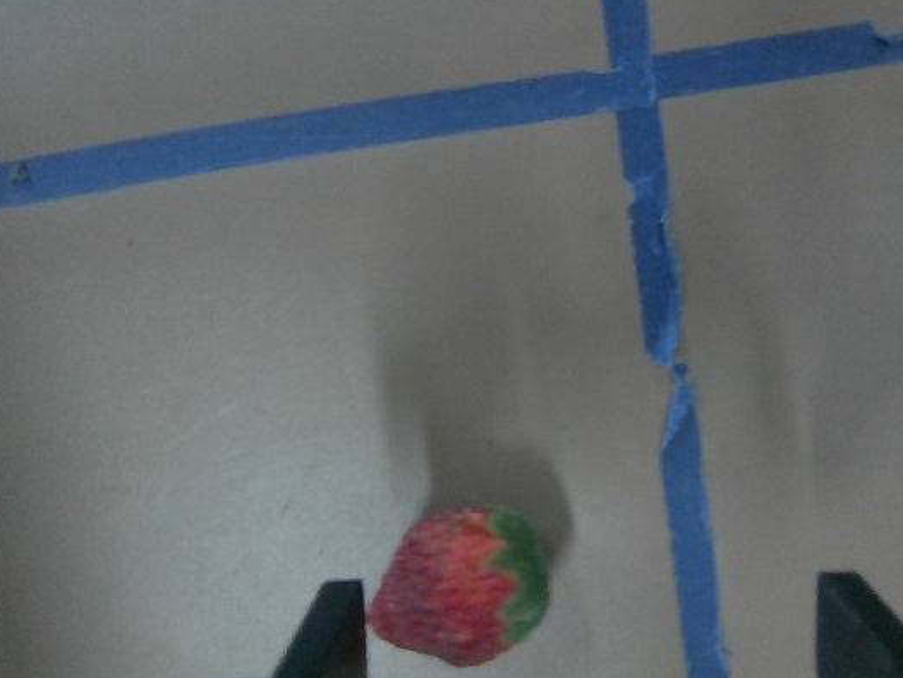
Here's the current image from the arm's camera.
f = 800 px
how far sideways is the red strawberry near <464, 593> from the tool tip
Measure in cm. 2.4 centimeters left
